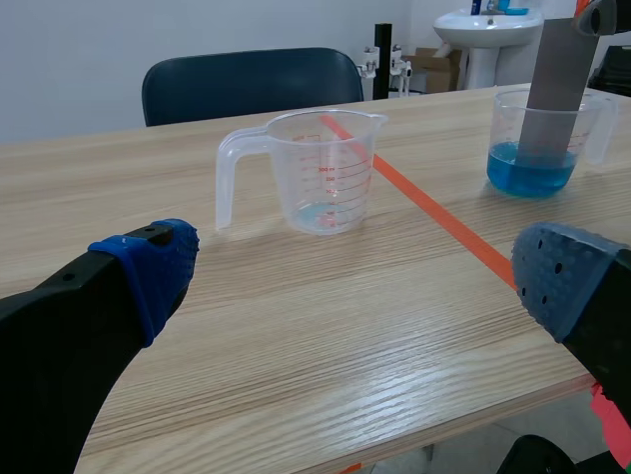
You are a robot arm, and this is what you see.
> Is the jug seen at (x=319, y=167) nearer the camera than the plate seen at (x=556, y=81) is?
yes
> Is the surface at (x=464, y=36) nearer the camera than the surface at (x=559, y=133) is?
no
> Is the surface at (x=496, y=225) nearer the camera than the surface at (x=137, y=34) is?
yes
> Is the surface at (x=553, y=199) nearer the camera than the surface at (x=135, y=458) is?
no
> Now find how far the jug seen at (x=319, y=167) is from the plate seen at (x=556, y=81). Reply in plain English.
In the real scene, the plate seen at (x=556, y=81) and the jug seen at (x=319, y=167) are separated by 0.233 metres, point to point.
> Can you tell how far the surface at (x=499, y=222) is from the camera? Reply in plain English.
In camera coordinates, the surface at (x=499, y=222) has a depth of 0.346 metres.
